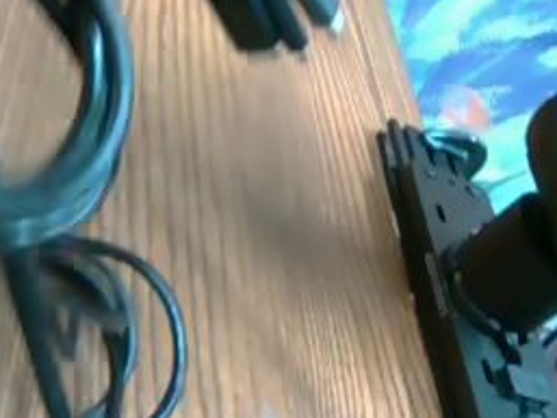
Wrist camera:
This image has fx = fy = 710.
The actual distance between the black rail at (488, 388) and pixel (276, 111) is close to 8.7 inches.
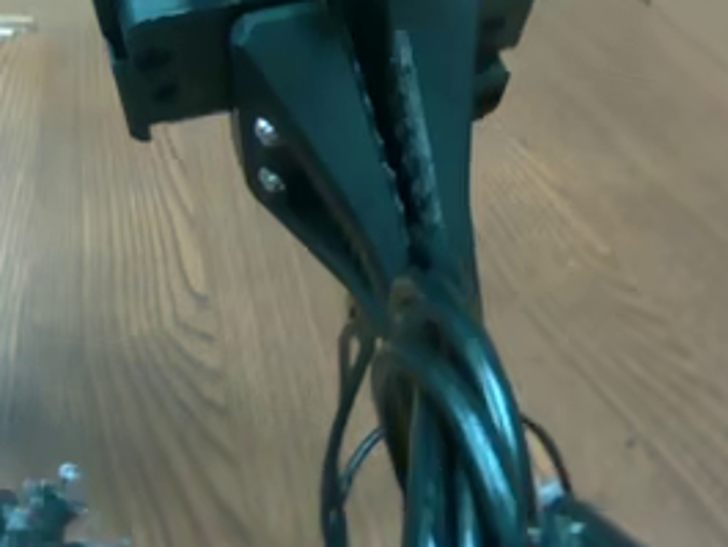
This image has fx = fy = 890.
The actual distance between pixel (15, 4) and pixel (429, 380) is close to 37.2 inches.
